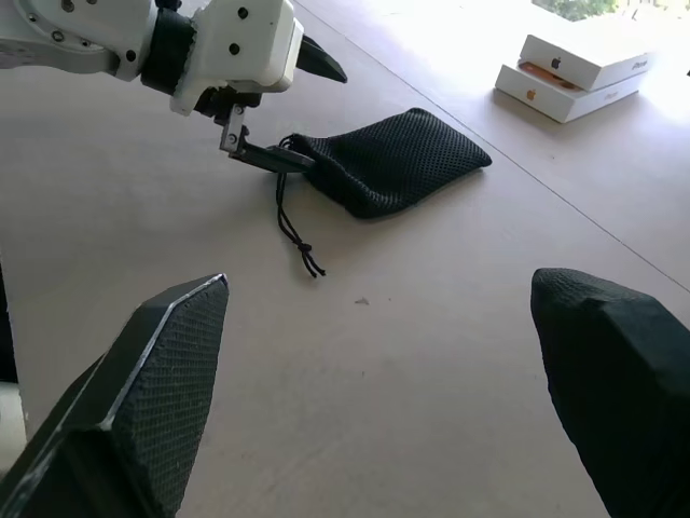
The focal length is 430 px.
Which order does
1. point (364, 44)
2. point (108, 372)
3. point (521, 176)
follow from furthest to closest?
point (364, 44)
point (521, 176)
point (108, 372)

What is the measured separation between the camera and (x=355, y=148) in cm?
33.6

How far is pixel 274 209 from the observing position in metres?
0.304

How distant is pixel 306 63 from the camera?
0.296 m

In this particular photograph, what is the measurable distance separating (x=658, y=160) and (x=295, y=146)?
1.109 feet

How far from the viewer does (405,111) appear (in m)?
0.418

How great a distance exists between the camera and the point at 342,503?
0.180 meters

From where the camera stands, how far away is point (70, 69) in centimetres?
23.6

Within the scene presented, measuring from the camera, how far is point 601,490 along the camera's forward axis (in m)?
0.073

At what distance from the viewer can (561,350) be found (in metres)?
0.083

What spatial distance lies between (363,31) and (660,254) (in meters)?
0.428

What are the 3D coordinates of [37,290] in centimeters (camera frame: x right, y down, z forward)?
(-16.8, 1.7, 23.4)

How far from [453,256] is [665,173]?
0.248m

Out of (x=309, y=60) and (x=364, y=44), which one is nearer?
(x=309, y=60)

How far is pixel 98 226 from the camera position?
27.3cm

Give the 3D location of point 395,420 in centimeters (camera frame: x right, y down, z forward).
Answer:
(2.7, 7.8, 20.6)

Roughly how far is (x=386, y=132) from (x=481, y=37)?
12.79 inches

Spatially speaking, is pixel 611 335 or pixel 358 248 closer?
pixel 611 335

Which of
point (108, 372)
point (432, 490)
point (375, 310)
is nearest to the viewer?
point (108, 372)

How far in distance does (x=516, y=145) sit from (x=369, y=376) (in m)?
0.284

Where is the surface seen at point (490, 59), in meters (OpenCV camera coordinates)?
(0.183, -0.243, 0.518)

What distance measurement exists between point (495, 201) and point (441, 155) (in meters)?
0.055

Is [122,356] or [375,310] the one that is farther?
[375,310]
